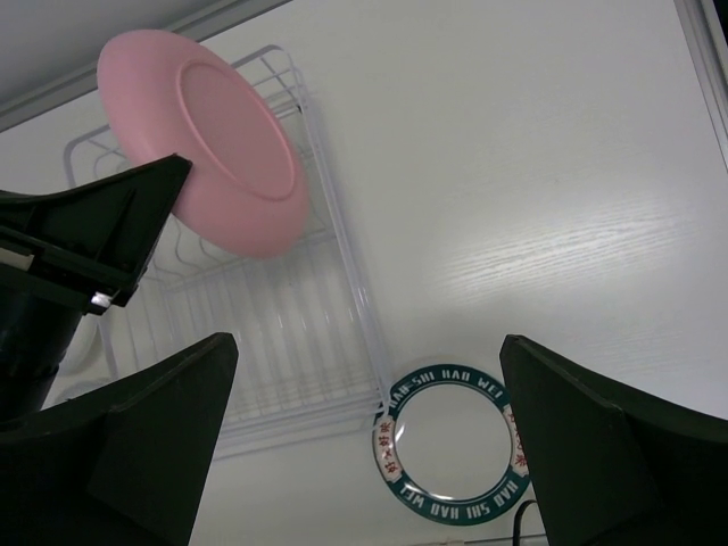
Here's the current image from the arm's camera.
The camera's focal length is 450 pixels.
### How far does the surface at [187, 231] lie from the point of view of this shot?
612 mm

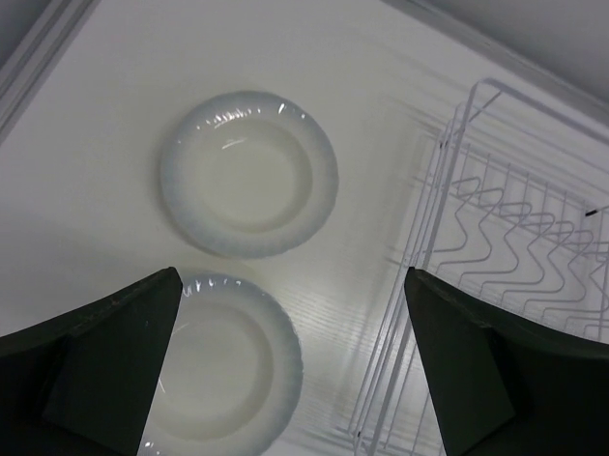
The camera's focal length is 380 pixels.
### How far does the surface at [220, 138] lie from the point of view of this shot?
419 mm

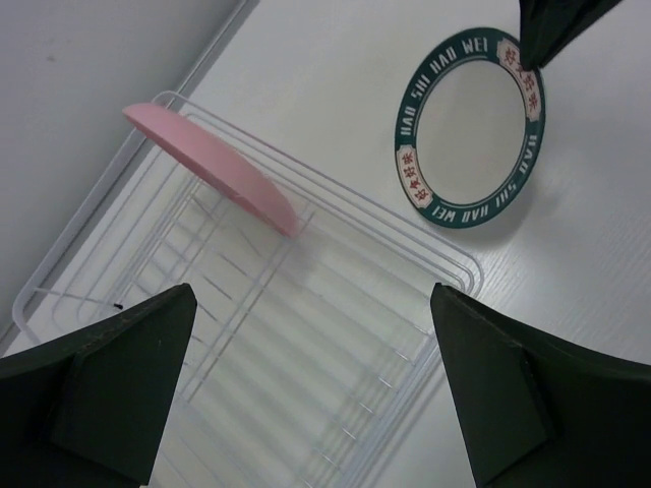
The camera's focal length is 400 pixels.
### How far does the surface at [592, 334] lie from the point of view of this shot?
344 mm

